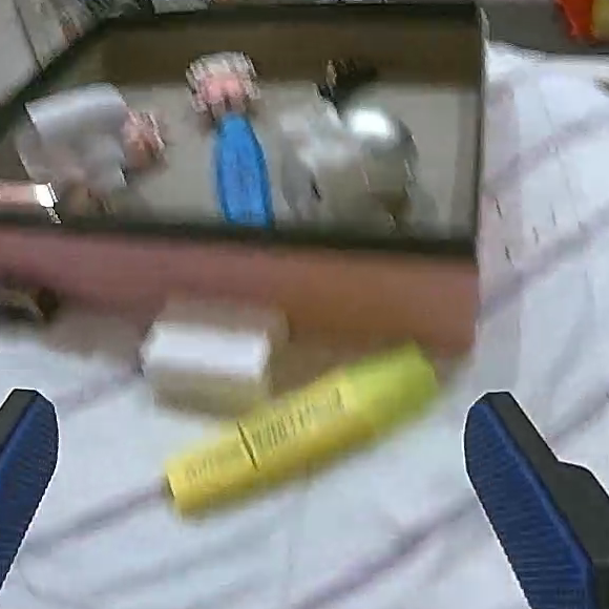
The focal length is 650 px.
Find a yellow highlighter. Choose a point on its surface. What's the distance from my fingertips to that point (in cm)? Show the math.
Where the fingertips would meet: pixel (262, 412), depth ≈ 12.9 cm
Yellow highlighter: pixel (302, 428), depth ≈ 21.8 cm
Forward = object depth - fingertip depth = 21.8 - 12.9 = 8.9 cm
Right of the fingertips ≈ 1.5 cm
Down from the fingertips ≈ 3.1 cm
Total distance = √(forward² + right² + down²) = √(8.9² + 1.5² + 3.1²) = 9.5 cm
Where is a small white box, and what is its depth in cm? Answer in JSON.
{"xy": [211, 355], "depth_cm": 24.4}
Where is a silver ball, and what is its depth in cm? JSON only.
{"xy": [381, 145], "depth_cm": 29.0}
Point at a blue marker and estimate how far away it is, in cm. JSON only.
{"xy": [239, 166], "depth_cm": 34.0}
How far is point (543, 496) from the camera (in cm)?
8.0
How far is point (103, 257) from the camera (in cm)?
27.2
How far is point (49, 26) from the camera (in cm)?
125.3
